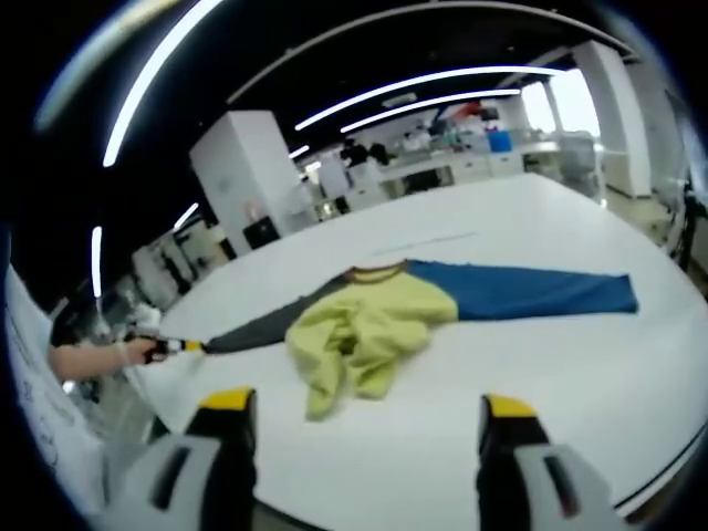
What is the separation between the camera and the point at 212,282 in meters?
1.238

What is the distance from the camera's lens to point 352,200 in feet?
7.913

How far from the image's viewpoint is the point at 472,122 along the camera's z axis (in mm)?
4597

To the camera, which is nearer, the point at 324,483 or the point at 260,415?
the point at 324,483

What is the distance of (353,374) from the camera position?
10.59 inches

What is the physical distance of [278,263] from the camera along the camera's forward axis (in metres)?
0.903

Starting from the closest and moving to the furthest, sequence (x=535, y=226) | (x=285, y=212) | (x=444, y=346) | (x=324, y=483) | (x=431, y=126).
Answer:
(x=324, y=483), (x=444, y=346), (x=535, y=226), (x=285, y=212), (x=431, y=126)

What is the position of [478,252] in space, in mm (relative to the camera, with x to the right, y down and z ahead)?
(232, -70, 429)

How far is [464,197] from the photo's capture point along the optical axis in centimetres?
77.2

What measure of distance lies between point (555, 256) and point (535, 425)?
398 millimetres

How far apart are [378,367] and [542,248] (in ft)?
1.248

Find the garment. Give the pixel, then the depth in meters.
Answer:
(360, 326), 0.289 meters

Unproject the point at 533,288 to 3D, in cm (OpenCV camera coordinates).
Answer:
(25.5, 0.2, 28.3)

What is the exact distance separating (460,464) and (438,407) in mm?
70

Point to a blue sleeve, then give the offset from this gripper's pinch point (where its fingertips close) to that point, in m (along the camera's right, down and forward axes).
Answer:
(531,293), offset (0.233, -0.046, 0.148)

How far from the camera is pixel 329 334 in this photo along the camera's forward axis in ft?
1.077

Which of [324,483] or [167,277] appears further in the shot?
[167,277]

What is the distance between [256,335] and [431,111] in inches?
273.25

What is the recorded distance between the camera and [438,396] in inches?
8.76
